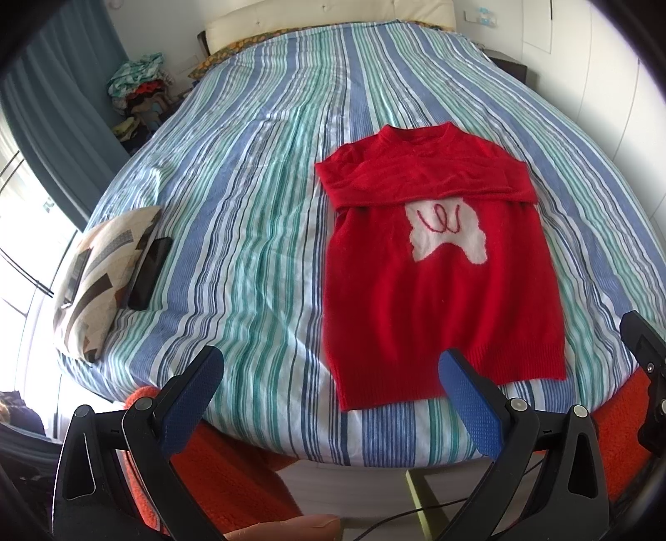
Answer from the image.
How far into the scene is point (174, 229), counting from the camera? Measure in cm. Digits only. 47.5
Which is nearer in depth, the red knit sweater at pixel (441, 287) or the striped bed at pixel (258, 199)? red knit sweater
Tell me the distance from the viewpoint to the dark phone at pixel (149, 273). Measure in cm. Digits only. 42.3
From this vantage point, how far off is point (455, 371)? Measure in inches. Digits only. 3.5
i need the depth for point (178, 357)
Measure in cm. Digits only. 29.6
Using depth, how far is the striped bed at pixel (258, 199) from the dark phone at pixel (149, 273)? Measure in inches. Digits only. 10.6
